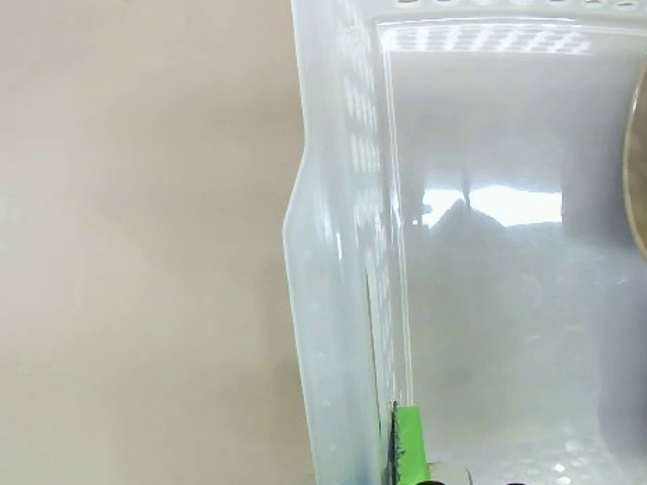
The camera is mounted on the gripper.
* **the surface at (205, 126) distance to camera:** 18.0 cm
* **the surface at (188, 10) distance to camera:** 17.3 cm
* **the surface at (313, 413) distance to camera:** 8.8 cm
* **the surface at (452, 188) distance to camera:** 16.8 cm
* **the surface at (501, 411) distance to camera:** 17.7 cm
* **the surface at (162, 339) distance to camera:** 20.0 cm
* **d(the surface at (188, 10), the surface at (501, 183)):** 13.1 cm
